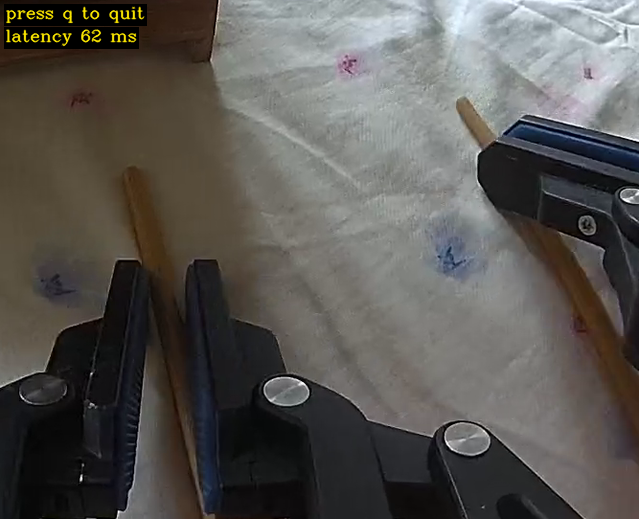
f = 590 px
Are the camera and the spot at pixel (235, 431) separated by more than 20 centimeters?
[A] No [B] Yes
[A] No
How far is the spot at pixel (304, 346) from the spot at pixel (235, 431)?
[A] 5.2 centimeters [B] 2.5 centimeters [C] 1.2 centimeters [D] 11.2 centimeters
[A] 5.2 centimeters
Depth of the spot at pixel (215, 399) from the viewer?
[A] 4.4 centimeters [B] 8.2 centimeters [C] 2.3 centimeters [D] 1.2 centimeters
[B] 8.2 centimeters
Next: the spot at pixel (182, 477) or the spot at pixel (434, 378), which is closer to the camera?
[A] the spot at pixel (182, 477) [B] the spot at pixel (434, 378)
[A] the spot at pixel (182, 477)
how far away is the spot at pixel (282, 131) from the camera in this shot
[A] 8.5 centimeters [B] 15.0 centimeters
[B] 15.0 centimeters
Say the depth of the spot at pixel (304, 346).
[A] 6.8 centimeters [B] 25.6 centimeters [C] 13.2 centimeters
[C] 13.2 centimeters
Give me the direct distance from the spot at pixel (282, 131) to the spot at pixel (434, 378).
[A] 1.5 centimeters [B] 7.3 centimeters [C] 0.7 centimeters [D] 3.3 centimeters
[B] 7.3 centimeters
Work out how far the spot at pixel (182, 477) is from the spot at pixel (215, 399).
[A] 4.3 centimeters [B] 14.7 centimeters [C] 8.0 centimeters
[A] 4.3 centimeters
